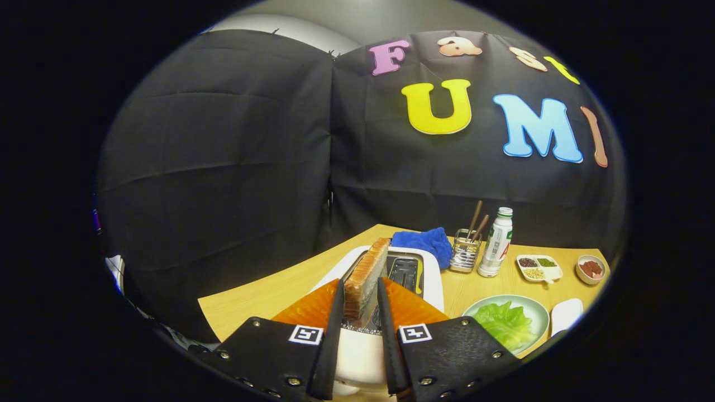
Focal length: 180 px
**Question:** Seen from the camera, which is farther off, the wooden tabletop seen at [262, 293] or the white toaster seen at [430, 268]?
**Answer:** wooden tabletop

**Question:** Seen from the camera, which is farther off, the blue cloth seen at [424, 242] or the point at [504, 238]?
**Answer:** blue cloth seen at [424, 242]

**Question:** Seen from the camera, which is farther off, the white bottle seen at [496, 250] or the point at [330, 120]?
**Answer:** point at [330, 120]

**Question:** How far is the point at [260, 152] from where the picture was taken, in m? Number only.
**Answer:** 0.67

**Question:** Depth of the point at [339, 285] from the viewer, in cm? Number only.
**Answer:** 12

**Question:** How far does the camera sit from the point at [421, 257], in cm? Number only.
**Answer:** 22

